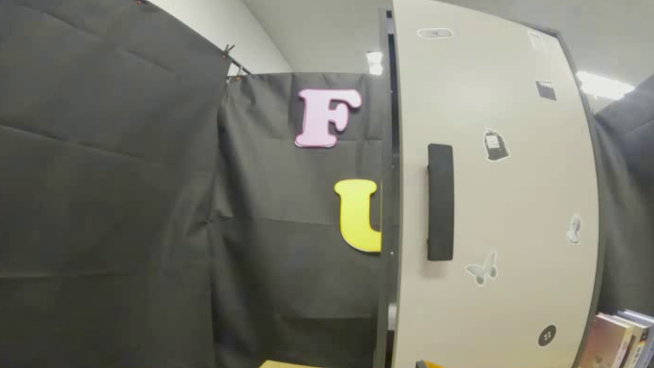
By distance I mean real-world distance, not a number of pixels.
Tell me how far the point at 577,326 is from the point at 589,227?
7.85 inches

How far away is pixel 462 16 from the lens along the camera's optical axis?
44.9 centimetres

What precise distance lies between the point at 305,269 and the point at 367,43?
2.871 meters

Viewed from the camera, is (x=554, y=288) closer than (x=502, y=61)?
Yes

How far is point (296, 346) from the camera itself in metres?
1.046

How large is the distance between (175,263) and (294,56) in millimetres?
3142

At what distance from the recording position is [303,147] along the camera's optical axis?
1.364m

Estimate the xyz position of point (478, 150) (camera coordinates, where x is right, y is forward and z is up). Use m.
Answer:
(0.218, 0.393, 0.059)

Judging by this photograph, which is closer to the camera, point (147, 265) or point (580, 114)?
point (580, 114)

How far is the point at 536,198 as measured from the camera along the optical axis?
0.376 meters

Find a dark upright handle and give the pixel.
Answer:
(440, 202)

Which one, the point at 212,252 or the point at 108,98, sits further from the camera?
the point at 212,252

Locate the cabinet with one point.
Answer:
(393, 228)

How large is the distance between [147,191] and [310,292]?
0.763 meters

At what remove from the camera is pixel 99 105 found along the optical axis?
0.727m

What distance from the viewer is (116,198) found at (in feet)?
2.615

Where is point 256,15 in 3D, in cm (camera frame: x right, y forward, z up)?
(-72.5, 258.1, 198.6)

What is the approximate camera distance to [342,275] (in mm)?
1137

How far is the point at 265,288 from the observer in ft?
3.723
